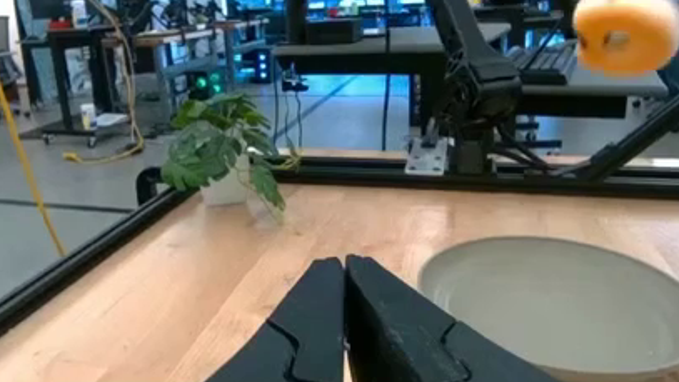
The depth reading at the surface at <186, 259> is 23in.
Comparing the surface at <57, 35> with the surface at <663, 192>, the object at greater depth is the surface at <57, 35>.
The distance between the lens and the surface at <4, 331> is 17in.
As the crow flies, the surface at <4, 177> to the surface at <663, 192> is 150in.
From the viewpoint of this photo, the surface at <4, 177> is 135in away.
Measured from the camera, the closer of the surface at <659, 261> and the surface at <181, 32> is the surface at <659, 261>.
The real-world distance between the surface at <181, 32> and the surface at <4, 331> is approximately 165in.
